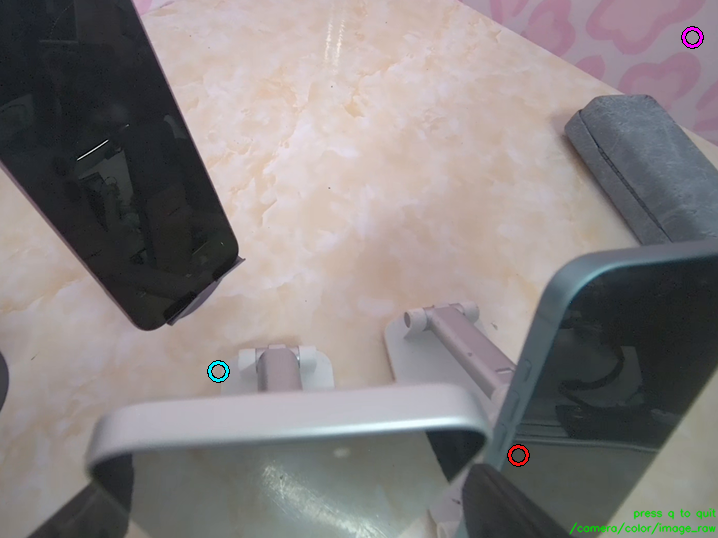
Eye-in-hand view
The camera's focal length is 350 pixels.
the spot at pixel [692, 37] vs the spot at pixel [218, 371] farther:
the spot at pixel [692, 37]
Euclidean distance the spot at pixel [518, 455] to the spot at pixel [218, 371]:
154 millimeters
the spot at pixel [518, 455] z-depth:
128 millimeters
